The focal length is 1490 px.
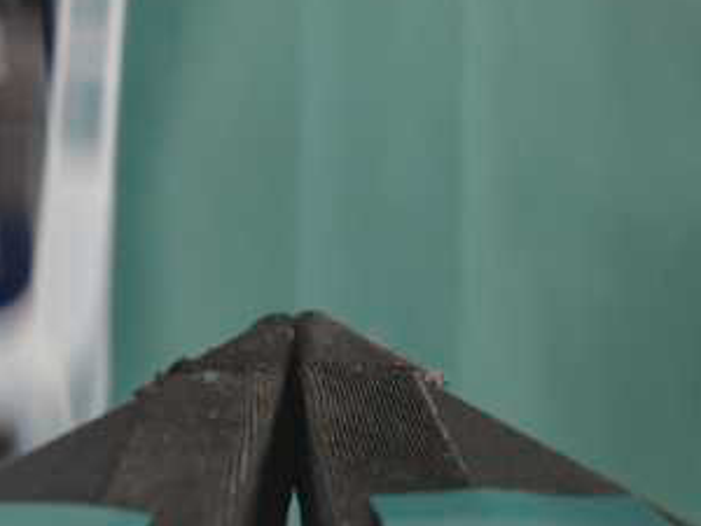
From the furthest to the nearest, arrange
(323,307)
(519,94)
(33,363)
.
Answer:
(519,94) → (323,307) → (33,363)

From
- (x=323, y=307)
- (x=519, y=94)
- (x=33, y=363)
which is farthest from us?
(x=519, y=94)

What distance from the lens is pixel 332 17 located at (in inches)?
20.50

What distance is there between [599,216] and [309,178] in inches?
3.92

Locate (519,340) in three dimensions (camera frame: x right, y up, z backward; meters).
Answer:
(0.056, -0.025, -0.492)

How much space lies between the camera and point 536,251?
1.653ft

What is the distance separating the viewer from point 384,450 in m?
0.087

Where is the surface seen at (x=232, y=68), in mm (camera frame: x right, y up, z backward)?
(-40, 66, -509)

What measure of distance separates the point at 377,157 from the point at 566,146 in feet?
0.218

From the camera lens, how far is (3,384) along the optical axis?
312 mm

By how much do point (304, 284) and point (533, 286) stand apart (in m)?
0.077

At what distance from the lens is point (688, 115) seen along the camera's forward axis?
1.738ft

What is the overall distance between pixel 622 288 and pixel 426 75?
0.099 m

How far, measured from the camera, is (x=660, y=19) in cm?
54.1

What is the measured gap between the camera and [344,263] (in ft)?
1.614

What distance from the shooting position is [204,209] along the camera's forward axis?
0.491m

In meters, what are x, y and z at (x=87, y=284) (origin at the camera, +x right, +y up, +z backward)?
(-0.054, -0.004, -0.305)

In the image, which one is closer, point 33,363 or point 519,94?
point 33,363

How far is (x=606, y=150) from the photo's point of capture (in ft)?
1.707

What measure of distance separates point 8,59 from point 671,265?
24.5 centimetres
